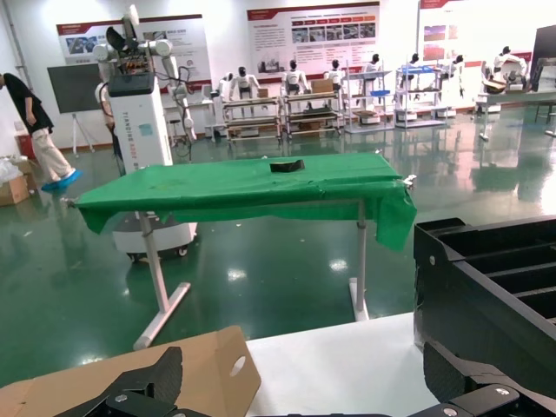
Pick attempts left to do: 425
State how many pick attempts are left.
425 pick attempts
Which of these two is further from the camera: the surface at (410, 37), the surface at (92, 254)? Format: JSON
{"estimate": "surface at (410, 37)"}
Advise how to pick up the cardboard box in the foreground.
Grip it gently by the edge or the cut-out hole so the cardboard doesn't bend or tear.
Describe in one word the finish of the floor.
Glossy
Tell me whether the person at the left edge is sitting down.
No, the person is standing and leaning over.
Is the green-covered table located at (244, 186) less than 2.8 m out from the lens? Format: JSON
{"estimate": true}
